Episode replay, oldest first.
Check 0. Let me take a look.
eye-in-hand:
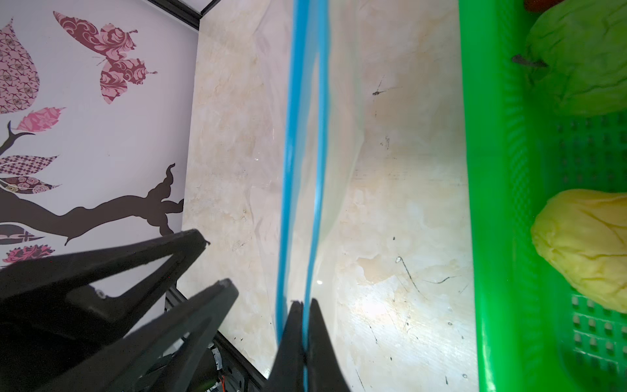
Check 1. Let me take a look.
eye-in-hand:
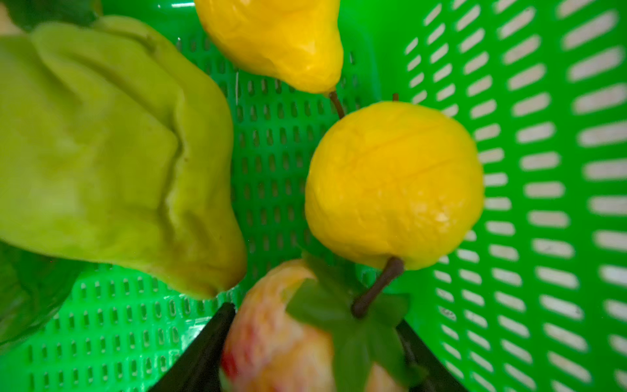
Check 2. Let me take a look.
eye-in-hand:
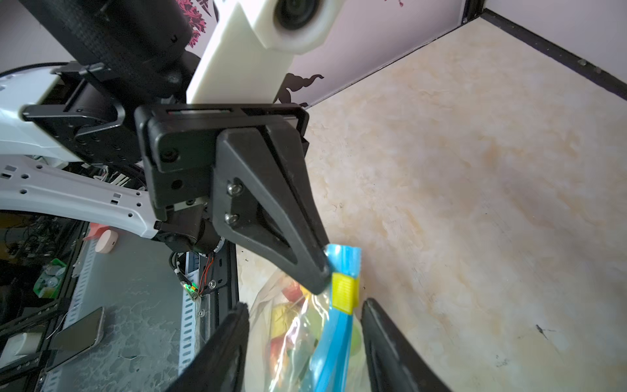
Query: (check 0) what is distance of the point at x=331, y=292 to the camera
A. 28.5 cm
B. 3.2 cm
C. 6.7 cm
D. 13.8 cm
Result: A.
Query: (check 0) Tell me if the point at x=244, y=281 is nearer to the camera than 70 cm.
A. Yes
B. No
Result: A.
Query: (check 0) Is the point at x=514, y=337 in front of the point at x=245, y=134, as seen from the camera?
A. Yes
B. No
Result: A.
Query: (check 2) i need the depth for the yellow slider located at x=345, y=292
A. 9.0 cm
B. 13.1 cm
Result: A.
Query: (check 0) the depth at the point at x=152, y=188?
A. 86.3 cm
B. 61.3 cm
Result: B.
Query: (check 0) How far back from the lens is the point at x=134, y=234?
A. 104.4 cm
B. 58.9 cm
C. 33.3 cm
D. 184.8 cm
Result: B.
